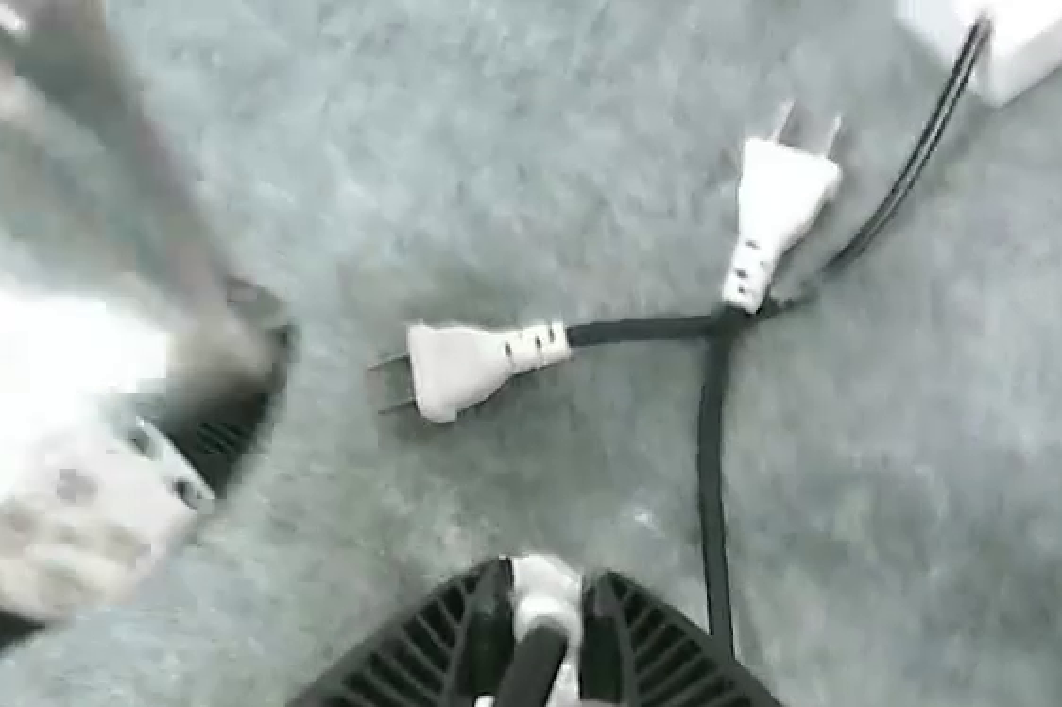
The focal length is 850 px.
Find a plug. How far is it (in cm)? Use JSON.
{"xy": [788, 180], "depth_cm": 20.4}
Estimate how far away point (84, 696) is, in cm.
21.3
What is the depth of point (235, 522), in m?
0.215
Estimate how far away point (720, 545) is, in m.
0.197
